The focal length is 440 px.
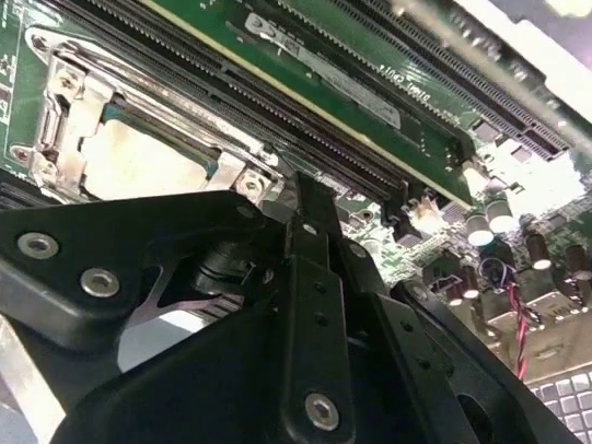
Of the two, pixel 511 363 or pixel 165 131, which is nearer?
pixel 165 131

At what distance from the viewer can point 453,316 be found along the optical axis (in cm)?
12.0

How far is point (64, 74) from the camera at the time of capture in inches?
5.31

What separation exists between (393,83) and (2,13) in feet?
0.401

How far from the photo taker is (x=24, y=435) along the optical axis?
0.176 m

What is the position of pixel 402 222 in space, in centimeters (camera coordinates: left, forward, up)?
(-3.6, 15.1, 0.0)

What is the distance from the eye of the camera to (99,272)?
7.3 centimetres

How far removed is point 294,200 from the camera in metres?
0.141

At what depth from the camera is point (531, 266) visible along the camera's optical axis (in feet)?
0.577

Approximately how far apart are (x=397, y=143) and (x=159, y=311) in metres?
0.073

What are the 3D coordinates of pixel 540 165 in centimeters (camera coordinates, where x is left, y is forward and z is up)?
(-7.9, 14.4, 1.8)

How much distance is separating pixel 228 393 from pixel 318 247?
5.4 cm

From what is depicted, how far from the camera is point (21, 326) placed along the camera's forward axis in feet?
0.226

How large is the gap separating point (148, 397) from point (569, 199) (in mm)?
150

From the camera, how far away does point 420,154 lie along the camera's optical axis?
0.385 ft

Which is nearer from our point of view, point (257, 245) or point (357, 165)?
point (257, 245)

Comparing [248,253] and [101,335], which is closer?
[101,335]

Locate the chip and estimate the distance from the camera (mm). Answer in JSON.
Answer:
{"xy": [140, 161], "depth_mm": 155}
